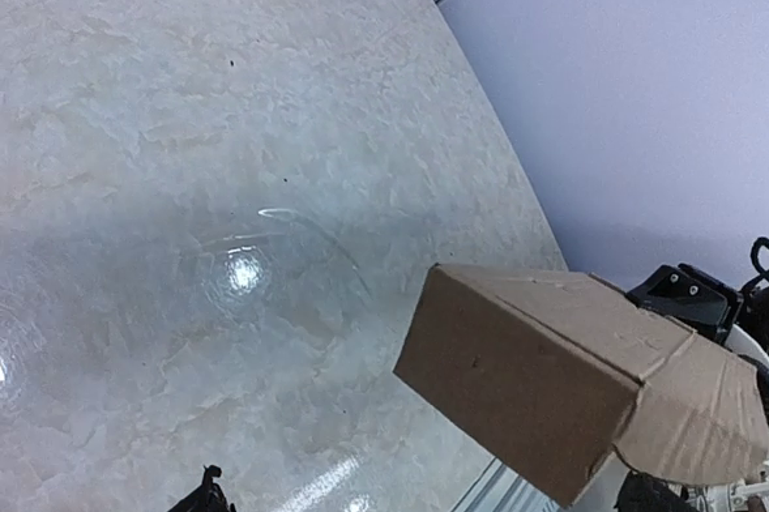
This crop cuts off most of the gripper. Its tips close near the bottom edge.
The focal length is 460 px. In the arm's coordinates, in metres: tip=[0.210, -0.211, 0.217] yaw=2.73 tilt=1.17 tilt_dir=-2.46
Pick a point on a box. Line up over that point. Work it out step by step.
Box: pixel (562, 376)
Where the gripper would land: (159, 491)
Offset right in the image ~ 0.056 m
Offset up in the image ~ 0.040 m
Image right, in the arm's axes = (cos(yaw), sin(yaw)) = (cos(2.73), sin(2.73)) = (-0.916, 0.400)
Image up, in the arm's axes = (-sin(yaw), cos(yaw)) = (-0.400, -0.916)
Move = offset right * image right + offset up * image up = 0.056 * (-0.916, 0.400) + 0.040 * (-0.400, -0.916) = (-0.067, -0.014) m
Target = tip + move = (0.210, -0.211) + (-0.067, -0.014) = (0.143, -0.225) m
Length of the move = sqrt((-0.067)**2 + (-0.014)**2) = 0.068 m
Lined up before the move (within 0.02 m)? 0.068 >= 0.02, so no
